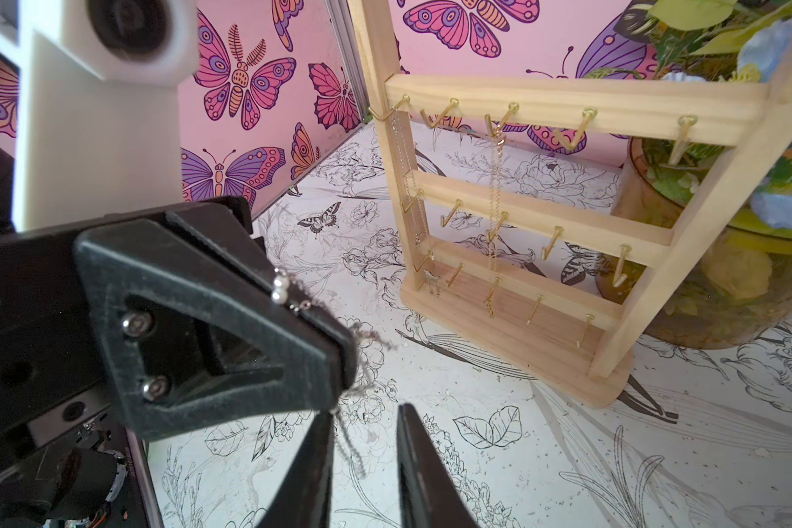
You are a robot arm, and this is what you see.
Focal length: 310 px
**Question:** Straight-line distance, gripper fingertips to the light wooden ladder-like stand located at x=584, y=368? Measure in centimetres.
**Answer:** 31.5 centimetres

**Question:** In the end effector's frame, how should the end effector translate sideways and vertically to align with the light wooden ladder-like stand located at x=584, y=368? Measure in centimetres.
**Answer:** 21.9 centimetres to the right, 15.2 centimetres down

